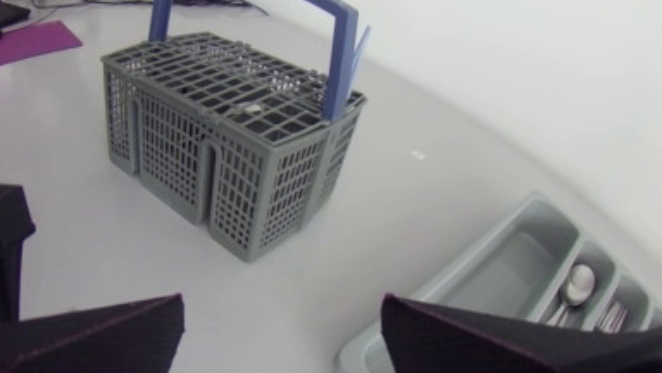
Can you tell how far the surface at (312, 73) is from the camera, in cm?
I'd estimate 37.5 centimetres.
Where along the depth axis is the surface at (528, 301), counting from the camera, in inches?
The camera is 14.2 inches from the surface at (528, 301).
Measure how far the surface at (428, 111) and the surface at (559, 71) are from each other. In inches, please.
10.8 inches
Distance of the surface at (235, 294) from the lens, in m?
It's 0.296 metres away.
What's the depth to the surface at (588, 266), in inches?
15.8 inches or so.
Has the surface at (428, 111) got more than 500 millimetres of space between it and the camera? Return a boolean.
true
